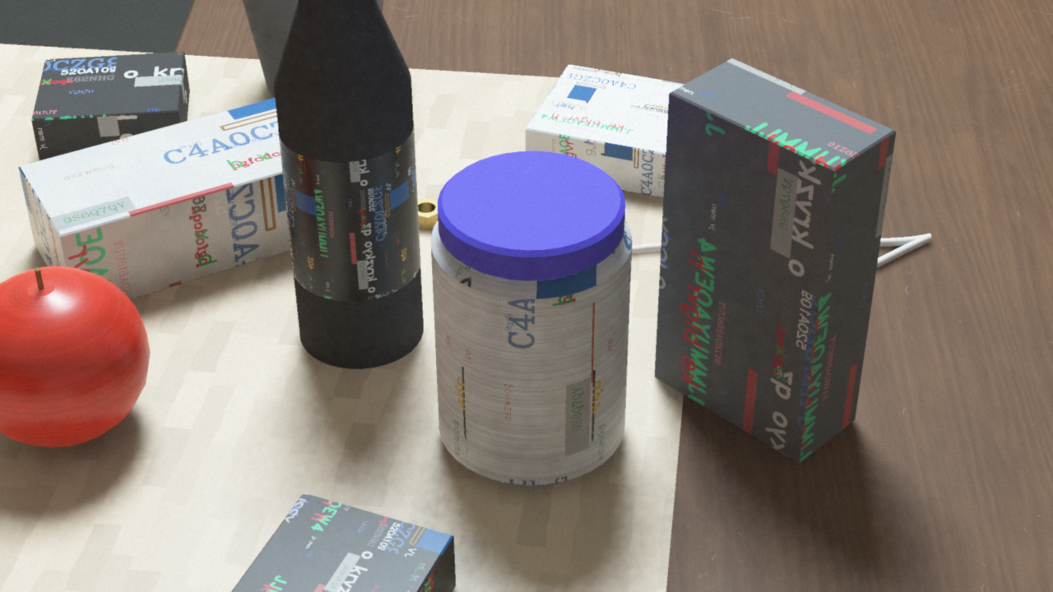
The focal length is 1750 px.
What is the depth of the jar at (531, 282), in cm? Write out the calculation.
Physical size ≈ 14.2 cm
Endpoints: (531, 151), (531, 485)
Apparent size = 485 − 151 = 334 px
Distance = focal length × physical size ÷ apparent size = 1750 × 14.2 ÷ 334 = 74.4 cm
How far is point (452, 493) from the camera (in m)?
0.76
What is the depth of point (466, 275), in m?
0.70
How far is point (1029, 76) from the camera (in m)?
1.04
